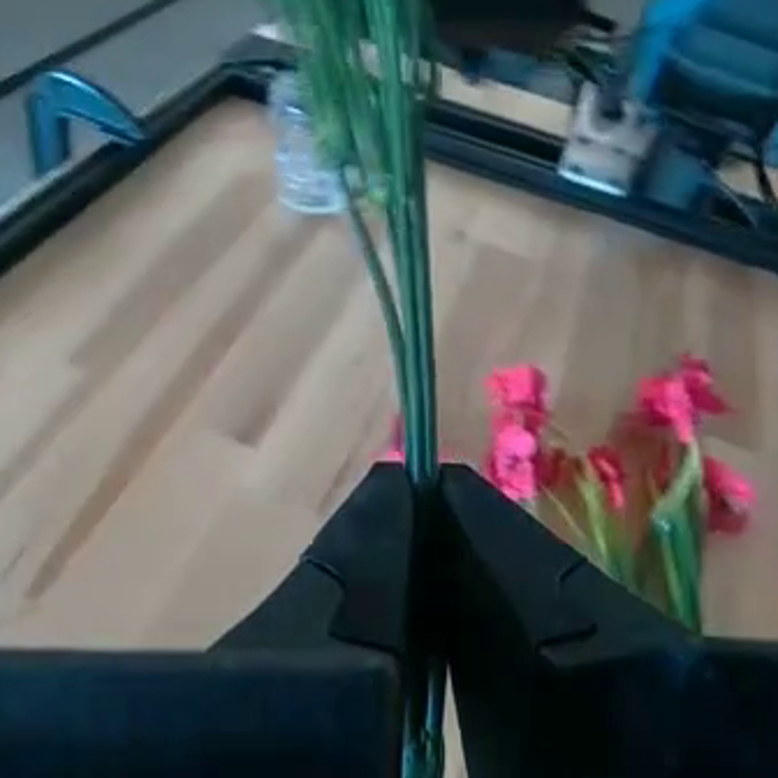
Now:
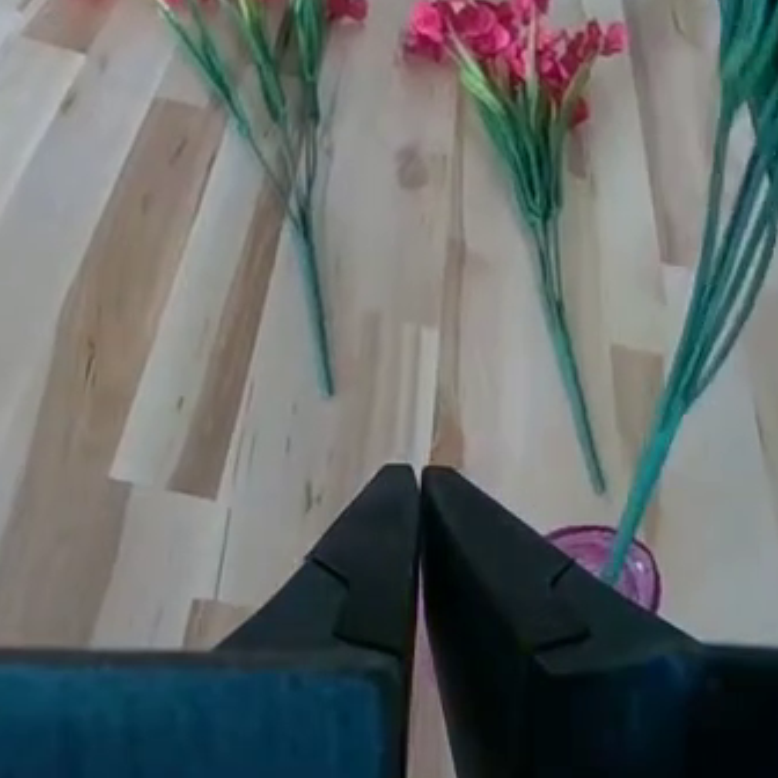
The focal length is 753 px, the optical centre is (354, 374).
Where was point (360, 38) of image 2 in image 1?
[738, 557]
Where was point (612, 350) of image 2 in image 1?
out of view
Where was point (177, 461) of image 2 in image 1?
out of view
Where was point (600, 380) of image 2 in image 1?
out of view
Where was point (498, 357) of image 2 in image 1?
out of view
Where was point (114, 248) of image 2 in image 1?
out of view
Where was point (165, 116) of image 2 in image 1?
hidden
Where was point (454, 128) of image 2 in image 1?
out of view
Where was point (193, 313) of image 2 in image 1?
out of view
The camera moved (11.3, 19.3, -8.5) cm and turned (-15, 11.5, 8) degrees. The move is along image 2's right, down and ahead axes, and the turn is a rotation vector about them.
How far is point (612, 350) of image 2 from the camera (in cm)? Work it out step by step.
Same point in image 1: out of view, so can't triangulate
Depth ≈ 39.8 cm
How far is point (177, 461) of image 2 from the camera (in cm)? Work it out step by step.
Same point in image 1: out of view, so can't triangulate
Depth ≈ 31.1 cm
